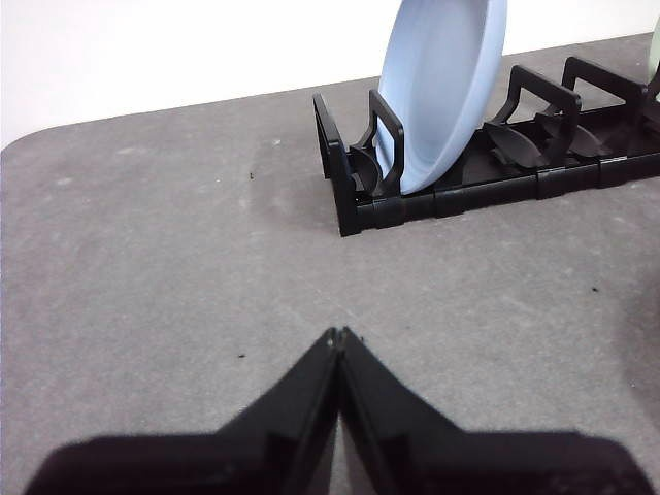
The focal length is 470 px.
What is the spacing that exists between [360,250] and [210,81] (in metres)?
0.474

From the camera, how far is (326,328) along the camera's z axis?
0.290m

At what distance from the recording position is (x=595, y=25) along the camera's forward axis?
0.734 metres

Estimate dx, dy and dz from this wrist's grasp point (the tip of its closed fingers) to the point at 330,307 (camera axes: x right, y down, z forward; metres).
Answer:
(-0.006, 0.009, 0.181)

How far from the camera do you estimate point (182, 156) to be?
54.7 cm

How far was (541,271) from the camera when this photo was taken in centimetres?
30.9

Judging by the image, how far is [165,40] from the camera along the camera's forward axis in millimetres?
662

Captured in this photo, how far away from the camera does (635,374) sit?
0.237 m

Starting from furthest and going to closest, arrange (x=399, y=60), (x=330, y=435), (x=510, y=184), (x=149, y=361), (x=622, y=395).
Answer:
(x=399, y=60) > (x=510, y=184) > (x=149, y=361) > (x=622, y=395) > (x=330, y=435)

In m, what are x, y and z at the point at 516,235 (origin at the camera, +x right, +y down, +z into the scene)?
(0.131, -0.009, 0.345)

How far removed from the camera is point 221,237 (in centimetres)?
39.0

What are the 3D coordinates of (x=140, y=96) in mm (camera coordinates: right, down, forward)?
(-291, -224, 696)

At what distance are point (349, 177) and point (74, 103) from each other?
539mm

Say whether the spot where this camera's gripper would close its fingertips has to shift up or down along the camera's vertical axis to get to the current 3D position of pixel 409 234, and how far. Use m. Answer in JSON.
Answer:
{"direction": "up", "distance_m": 0.040}

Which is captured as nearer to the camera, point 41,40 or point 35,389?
point 35,389

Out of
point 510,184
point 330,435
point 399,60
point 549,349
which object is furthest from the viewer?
point 399,60

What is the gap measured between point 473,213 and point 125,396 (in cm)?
27.7

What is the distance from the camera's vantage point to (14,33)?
627mm

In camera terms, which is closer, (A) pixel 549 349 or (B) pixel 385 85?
(A) pixel 549 349

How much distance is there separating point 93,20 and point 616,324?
2.313 feet

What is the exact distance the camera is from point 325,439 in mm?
99

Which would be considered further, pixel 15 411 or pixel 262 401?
pixel 15 411

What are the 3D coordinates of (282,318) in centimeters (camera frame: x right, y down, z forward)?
(-3.6, 4.5, 30.2)

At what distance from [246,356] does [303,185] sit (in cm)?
21.5

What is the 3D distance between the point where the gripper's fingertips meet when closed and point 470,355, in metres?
0.158

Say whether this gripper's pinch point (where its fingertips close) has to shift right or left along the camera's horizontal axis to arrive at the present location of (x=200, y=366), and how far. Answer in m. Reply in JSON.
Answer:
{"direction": "left", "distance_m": 0.082}

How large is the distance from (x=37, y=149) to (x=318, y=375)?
677mm
